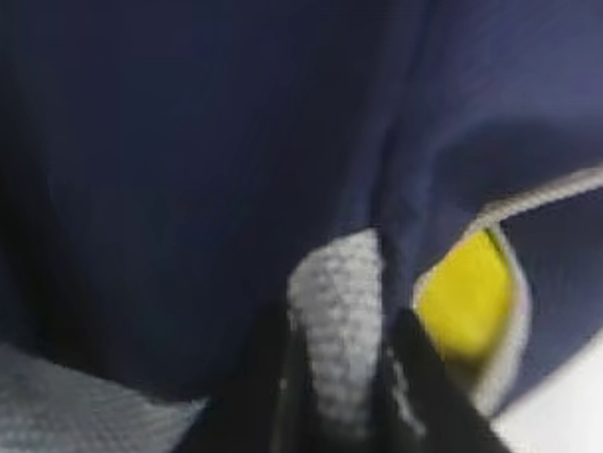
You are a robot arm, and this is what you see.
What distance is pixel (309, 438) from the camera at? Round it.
10 centimeters
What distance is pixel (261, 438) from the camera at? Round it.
9 centimeters
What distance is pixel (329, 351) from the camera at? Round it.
10 centimeters
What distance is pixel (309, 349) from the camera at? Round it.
11 centimeters
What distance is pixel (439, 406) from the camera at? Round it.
9 centimeters
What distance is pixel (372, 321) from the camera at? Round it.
10 centimeters
